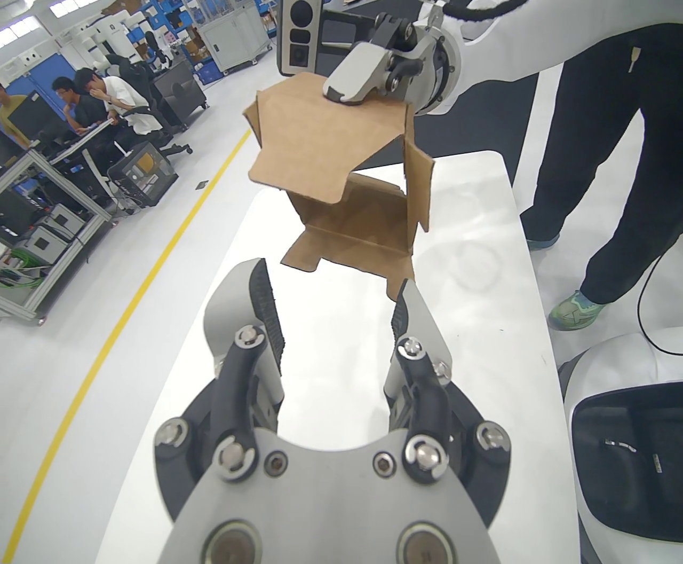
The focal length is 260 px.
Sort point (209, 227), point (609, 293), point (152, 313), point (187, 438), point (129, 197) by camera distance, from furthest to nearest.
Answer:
point (129, 197), point (209, 227), point (152, 313), point (609, 293), point (187, 438)

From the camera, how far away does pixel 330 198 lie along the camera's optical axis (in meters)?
0.107

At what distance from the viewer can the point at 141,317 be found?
5.200 feet

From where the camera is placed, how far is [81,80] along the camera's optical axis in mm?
2034

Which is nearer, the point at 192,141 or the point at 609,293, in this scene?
the point at 609,293

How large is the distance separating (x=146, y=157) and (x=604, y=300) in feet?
11.116

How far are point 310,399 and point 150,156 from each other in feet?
10.000

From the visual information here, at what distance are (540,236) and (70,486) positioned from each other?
8.110 feet

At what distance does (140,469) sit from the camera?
378 mm

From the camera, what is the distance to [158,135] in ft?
8.961

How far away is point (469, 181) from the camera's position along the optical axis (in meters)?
0.477

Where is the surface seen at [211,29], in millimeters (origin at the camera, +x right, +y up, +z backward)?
(-1995, 4209, -3861)

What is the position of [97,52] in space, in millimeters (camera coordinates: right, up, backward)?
(-2788, 2764, -2640)

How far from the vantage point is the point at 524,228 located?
1.035 meters

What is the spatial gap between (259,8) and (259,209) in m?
6.199

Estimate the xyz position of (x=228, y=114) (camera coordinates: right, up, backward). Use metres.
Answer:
(-1.388, 2.262, -3.281)

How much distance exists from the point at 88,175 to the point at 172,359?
2.222 m

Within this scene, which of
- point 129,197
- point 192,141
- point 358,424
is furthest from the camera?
point 192,141

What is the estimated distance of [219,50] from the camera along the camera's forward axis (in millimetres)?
4112

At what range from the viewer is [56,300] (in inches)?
82.14

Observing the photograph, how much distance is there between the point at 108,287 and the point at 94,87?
6.159 ft

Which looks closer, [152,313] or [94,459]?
[94,459]

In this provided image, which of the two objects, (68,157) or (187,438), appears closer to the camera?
(187,438)
